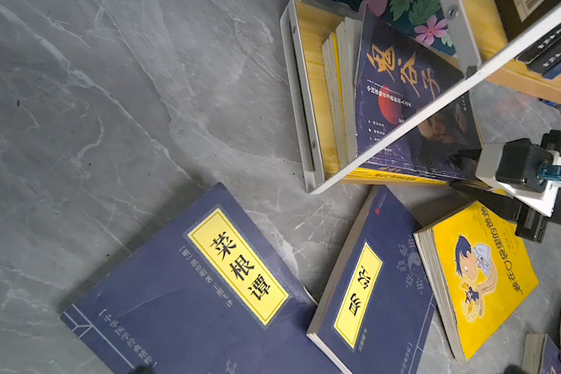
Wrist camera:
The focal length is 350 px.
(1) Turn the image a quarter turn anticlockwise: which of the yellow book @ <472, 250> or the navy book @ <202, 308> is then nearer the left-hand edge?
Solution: the yellow book
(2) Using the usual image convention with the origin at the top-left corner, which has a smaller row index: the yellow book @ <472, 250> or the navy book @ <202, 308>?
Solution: the yellow book
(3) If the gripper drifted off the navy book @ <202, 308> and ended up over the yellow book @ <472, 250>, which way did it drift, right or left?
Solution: right
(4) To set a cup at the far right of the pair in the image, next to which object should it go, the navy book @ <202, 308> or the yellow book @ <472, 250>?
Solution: the yellow book
